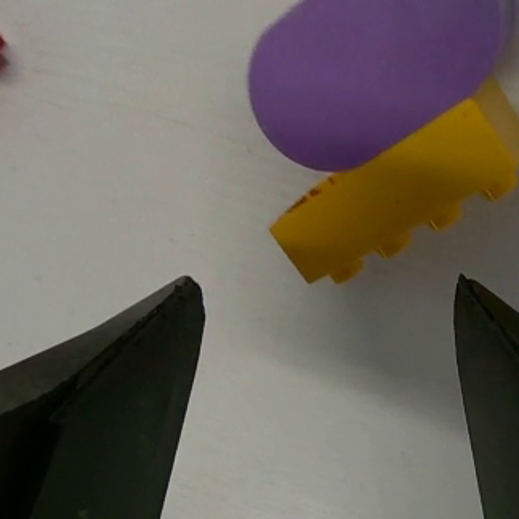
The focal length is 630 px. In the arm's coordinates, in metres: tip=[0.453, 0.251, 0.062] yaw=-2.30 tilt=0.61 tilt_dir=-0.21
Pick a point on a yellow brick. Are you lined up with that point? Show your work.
Yellow brick: pixel (362, 210)
Spot straight below the gripper: (347, 271)
Error right in the image ≈ 0.005 m
Error up in the image ≈ 0.017 m
Image right, in the arm's axes = (cos(yaw), sin(yaw)) = (cos(-2.30), sin(-2.30)) = (-0.666, -0.746)
Image up, in the arm's axes = (-sin(yaw), cos(yaw)) = (0.746, -0.666)
Move = error right × image right + error up × image up = 0.005 × (-0.666, -0.746) + 0.017 × (0.746, -0.666) = (0.009, -0.015) m
New position = tip + move = (0.453, 0.251) + (0.009, -0.015) = (0.462, 0.236) m
Length of the move = √(0.009² + (-0.015)²) = 0.017 m
Lined up (within 0.02 m)? 0.017 < 0.02, so yes
